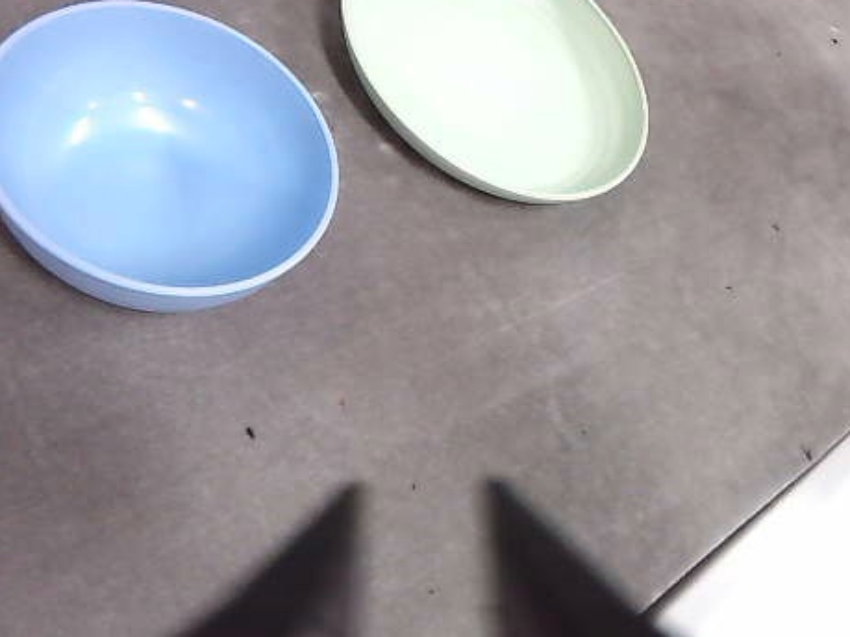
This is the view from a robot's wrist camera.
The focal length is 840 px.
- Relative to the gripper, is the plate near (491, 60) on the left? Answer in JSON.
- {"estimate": false}
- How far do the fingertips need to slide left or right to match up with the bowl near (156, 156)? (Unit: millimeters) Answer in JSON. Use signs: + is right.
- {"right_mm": -120}
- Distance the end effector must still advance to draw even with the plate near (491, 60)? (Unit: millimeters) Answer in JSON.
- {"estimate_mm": 425}
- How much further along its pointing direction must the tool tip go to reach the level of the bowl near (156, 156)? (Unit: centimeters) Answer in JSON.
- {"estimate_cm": 26.4}
